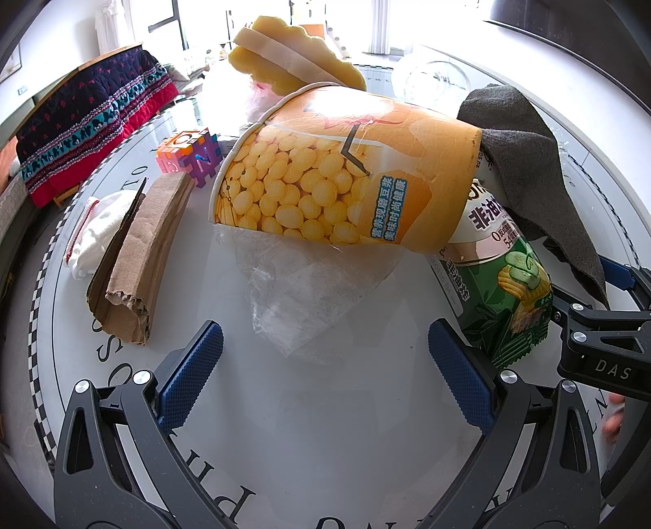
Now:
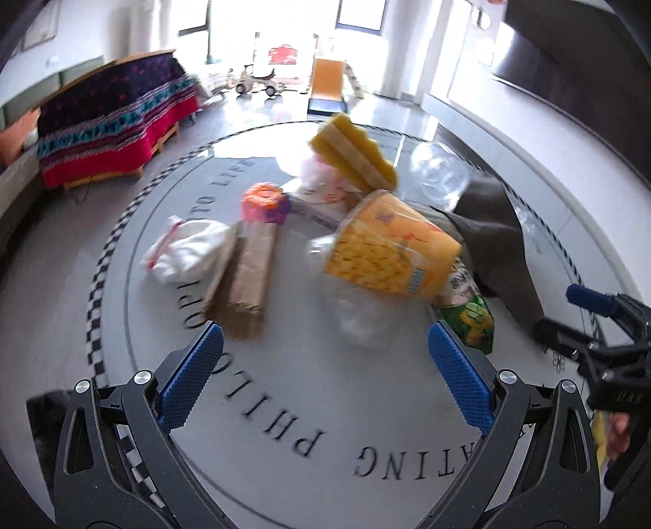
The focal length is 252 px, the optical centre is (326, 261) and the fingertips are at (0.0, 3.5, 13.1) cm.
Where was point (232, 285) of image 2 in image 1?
[113, 267]
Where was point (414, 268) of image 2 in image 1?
[378, 177]
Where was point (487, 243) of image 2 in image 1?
[511, 155]
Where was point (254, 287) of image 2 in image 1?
[134, 267]
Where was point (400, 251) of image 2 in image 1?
[344, 149]
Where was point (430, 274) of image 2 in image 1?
[419, 187]
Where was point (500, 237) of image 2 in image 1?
[528, 147]
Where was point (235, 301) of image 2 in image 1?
[111, 290]
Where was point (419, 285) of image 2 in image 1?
[397, 217]
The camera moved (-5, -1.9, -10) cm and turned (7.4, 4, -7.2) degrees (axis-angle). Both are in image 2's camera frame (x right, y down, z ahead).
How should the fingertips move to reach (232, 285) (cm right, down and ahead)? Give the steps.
Same point in image 1: (113, 267)
Lens distortion: too large to triangulate
Estimated depth ≈ 19.1 cm
Right of the camera ≈ -7.5 cm
Down from the camera ≈ 2.0 cm
From the fingertips = (right, down, depth) − fingertips = (-7.5, 2.0, 19.1) − (0.0, 3.5, 13.1) = (-7.5, -1.5, 6.0) cm
Between the fingers? no
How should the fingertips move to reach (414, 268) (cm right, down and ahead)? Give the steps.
Same point in image 1: (378, 177)
Lens distortion: small
Corrected for the turn = (378, 177) rotated by (-7.4, -4, 7.2) degrees = (366, 218)
Shift in y = 218 − 268 = -50 px
Pixels from centre = 218 − 261 = -43 px
Depth = (focal length × move down − pixels from centre × move ahead) / shift = (252 × (-1.9) − (-43) × (-10)) / (-50) = (-478.8 − 430) / (-50) = -908.8 / (-50) = 18.2 cm
Right of the camera ≈ 6.6 cm
Down from the camera ≈ 0.5 cm
From the fingertips = (right, down, depth) − fingertips = (6.6, 0.5, 18.2) − (0.0, 3.5, 13.1) = (6.6, -3.0, 5.1) cm
Between the fingers? no
